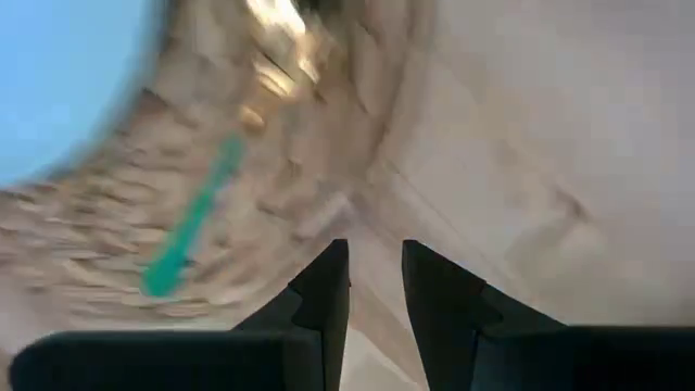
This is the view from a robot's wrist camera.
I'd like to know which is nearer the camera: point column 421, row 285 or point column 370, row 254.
Point column 421, row 285 is closer.
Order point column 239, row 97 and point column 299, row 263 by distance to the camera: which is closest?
Point column 239, row 97 is closest.
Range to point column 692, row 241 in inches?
Approximately 6.3 in.
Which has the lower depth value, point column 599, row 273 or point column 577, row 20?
Looks like point column 577, row 20.
